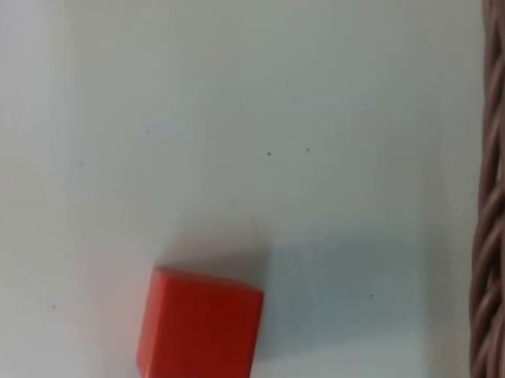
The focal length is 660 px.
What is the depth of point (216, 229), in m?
0.207
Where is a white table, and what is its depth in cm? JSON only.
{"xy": [286, 131], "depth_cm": 21.2}
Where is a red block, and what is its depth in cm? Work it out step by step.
Pixel: (199, 329)
Opposite edges: (142, 322), (256, 341)
Span in pixels = √((256 − 142)² + (341 − 322)²) = 116 px
True span ≈ 3.4 cm
Distance from the camera = focal length × true span / span in pixels = 660 × 3.4 / 116 = 19.3 cm
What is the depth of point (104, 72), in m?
0.192
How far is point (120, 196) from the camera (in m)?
0.196
